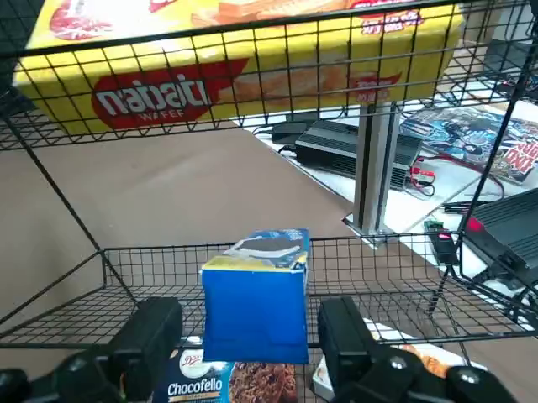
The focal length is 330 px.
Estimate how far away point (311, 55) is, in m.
0.136
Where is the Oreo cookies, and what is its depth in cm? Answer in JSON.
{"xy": [256, 311], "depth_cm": 17.1}
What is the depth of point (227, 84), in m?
0.148
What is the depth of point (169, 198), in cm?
70.3
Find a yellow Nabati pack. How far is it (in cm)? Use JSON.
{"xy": [251, 75], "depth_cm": 14.3}
